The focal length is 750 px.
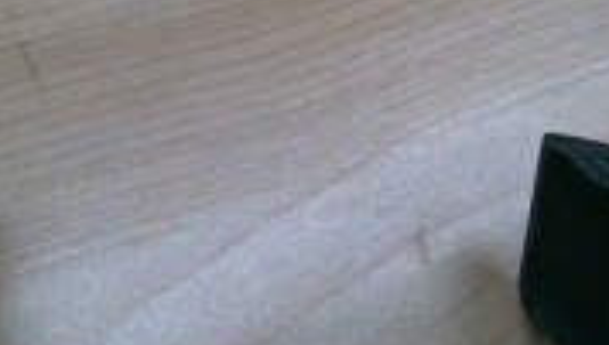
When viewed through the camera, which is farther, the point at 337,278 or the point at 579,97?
the point at 579,97

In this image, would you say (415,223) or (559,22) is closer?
(415,223)

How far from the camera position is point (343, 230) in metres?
0.113

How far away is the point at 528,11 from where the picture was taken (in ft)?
0.446

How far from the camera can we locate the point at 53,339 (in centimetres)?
9.8

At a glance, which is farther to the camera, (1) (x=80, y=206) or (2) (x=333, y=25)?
(2) (x=333, y=25)

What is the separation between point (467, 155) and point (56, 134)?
0.210 feet

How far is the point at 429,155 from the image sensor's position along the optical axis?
12.0 cm

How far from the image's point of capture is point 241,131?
11.7cm

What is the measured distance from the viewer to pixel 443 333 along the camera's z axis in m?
0.108

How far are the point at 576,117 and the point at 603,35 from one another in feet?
0.060

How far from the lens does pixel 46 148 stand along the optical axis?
110mm

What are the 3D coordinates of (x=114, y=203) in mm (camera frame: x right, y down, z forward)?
(-28, 5, 108)

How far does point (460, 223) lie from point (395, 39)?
34mm

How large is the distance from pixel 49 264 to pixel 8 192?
0.044 ft

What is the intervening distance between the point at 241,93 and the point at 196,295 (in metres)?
0.034

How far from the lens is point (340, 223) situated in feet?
0.370

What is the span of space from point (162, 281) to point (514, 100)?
64 millimetres

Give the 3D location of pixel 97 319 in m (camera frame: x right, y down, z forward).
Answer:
(-0.029, 0.020, 0.101)

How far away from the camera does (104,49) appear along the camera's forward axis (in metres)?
0.120

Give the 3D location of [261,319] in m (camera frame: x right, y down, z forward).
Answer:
(-0.006, 0.020, 0.105)
